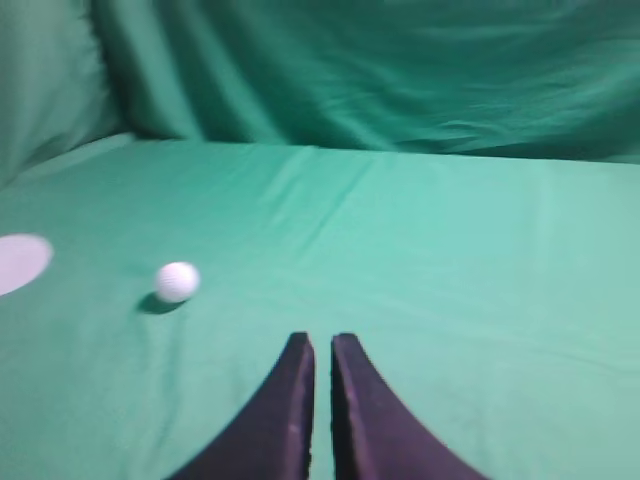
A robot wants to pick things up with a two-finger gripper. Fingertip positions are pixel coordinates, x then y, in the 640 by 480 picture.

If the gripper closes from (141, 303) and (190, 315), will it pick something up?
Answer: No

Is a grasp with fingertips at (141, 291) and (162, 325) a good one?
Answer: No

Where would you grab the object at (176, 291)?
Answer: [[151, 304], [209, 280]]

